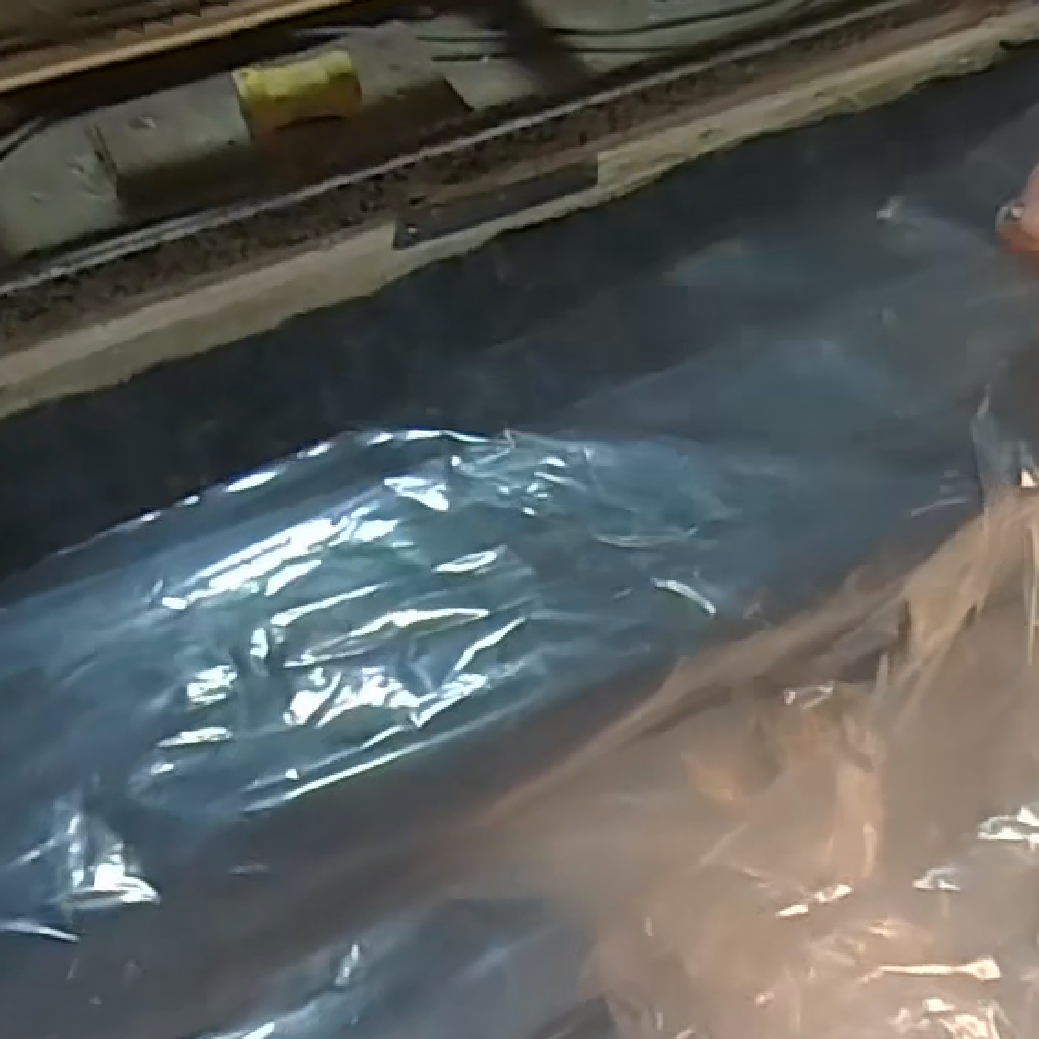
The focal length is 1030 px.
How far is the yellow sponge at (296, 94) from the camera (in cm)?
42.3
